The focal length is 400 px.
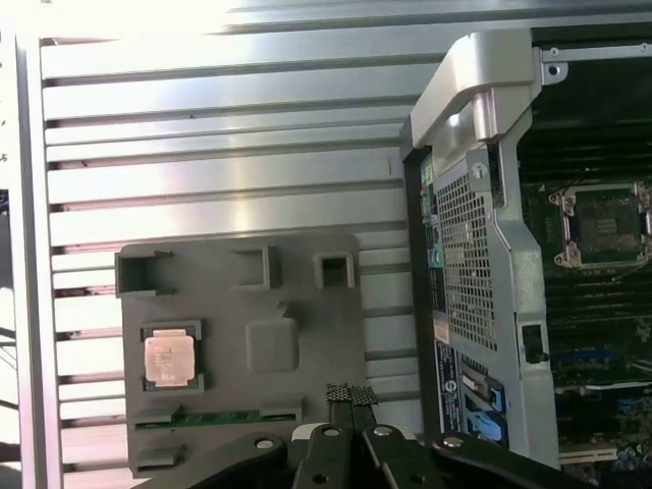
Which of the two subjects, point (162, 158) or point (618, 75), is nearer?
point (618, 75)

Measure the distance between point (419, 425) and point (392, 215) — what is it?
19.7 centimetres

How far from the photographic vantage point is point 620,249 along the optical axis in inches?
14.22

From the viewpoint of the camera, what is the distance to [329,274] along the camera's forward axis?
1.164 feet

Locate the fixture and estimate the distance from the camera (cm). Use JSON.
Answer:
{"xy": [306, 342], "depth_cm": 36.7}

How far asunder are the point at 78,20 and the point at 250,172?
220 mm

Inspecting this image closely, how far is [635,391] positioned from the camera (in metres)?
0.290

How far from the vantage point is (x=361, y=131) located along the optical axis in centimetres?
38.1

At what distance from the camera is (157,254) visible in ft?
1.122

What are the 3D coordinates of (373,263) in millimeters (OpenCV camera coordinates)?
(44, 13, 377)

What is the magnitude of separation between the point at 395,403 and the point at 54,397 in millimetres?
313

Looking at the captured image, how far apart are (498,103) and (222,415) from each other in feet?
1.062

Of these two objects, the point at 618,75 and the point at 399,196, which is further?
the point at 399,196

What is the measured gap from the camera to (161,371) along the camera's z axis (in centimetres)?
34.7

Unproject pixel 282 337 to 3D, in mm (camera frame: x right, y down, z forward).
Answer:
(-24, 50, 228)

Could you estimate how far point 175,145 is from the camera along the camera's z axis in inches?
14.84

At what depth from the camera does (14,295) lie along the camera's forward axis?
1.201ft

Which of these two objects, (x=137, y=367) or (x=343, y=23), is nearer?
(x=137, y=367)
